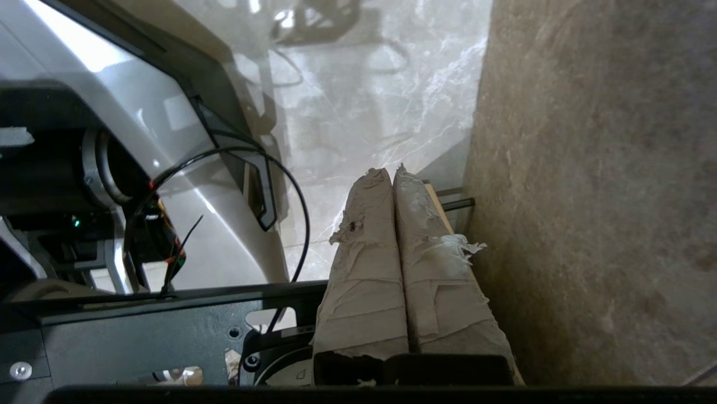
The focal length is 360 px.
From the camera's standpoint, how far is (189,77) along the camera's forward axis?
0.384 meters

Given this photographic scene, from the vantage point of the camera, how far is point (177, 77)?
366mm

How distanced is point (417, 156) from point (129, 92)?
510mm

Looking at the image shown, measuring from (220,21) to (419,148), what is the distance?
406 mm

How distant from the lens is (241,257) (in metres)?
0.490

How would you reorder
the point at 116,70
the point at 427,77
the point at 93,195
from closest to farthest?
the point at 116,70
the point at 93,195
the point at 427,77

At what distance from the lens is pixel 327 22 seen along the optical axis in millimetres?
528

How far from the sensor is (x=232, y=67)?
0.552 metres

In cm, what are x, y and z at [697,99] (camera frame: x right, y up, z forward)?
(27.7, 8.8, 29.5)

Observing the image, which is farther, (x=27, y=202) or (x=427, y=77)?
(x=427, y=77)

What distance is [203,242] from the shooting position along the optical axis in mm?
467

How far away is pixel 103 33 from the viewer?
1.028 feet

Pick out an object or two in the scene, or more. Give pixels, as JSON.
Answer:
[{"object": "stone wall", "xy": [594, 185]}]

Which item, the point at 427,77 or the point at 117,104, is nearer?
the point at 117,104

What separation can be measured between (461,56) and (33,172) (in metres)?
0.612

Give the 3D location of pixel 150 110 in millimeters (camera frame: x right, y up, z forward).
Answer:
(-212, 96, 361)

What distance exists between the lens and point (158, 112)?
36.6 cm

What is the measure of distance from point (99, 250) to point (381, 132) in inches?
18.98
